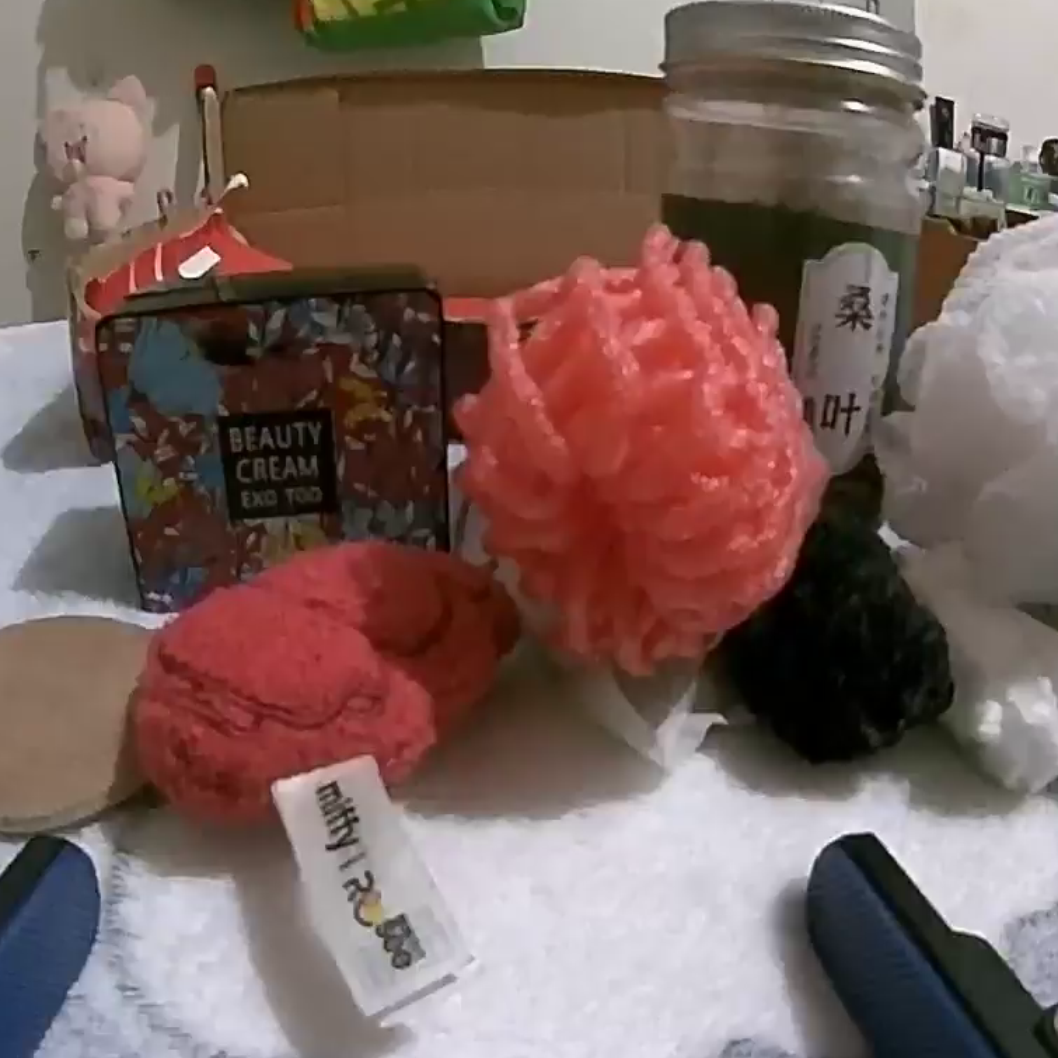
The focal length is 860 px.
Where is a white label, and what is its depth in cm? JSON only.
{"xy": [374, 900], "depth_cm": 8.8}
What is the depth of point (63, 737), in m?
0.13
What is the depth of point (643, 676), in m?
0.13
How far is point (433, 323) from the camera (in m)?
0.16
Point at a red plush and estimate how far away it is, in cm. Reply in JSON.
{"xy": [359, 646], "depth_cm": 11.3}
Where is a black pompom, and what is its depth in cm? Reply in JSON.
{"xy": [841, 660], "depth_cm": 11.9}
